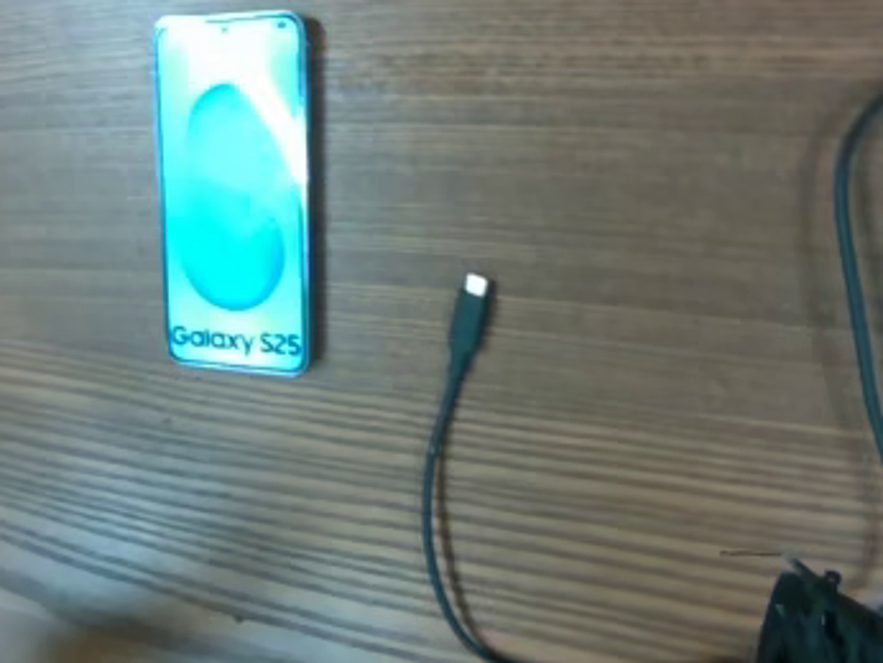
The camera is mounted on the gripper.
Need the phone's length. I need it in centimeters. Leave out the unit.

14.7

